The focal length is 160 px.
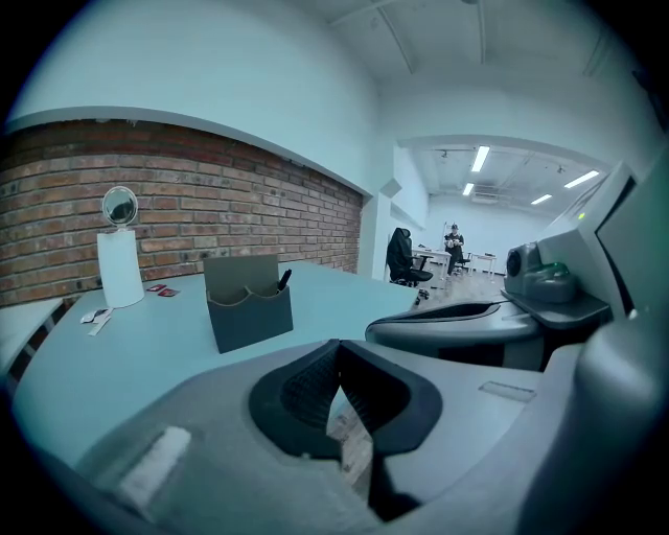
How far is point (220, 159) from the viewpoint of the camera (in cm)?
55.8

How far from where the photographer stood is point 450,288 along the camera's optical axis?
9.383 ft

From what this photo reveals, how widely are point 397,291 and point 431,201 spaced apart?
5379mm

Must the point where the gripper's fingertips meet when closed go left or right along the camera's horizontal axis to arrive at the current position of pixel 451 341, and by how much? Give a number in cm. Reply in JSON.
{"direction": "right", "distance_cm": 4.5}

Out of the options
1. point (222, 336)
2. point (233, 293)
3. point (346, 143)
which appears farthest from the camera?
point (346, 143)

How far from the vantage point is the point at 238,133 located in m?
0.51

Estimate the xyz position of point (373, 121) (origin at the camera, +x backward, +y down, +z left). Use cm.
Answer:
(-135.4, -160.4, -42.4)

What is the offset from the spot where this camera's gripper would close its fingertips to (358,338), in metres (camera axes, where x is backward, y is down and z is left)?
(-0.204, 0.098, -0.040)

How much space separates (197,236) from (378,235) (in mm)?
1573

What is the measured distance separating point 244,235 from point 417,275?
227.6 cm

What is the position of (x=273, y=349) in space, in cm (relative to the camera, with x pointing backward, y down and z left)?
(-25.7, 15.1, 11.3)

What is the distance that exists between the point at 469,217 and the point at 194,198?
20.186 feet

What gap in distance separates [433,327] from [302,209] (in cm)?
109.1

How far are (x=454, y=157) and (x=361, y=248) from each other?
334.2 centimetres

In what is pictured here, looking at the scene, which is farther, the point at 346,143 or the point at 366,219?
the point at 366,219

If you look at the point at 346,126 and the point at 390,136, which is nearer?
the point at 346,126

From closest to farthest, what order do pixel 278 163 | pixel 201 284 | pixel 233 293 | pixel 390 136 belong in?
pixel 233 293 < pixel 201 284 < pixel 278 163 < pixel 390 136

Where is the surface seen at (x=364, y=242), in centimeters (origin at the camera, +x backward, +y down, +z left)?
(-170.0, -25.9, -31.8)

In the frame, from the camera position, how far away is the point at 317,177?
1075 millimetres

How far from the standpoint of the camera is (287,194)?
3.018 ft

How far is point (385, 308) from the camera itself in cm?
45.4

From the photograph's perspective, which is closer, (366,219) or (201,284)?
(201,284)

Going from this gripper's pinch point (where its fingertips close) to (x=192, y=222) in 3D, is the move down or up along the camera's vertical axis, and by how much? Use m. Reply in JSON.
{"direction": "up", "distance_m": 0.248}

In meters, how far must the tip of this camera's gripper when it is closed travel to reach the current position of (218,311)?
0.23

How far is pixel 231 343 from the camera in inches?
9.14

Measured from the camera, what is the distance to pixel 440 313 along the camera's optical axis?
9.5 centimetres

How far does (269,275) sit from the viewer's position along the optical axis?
0.33 metres
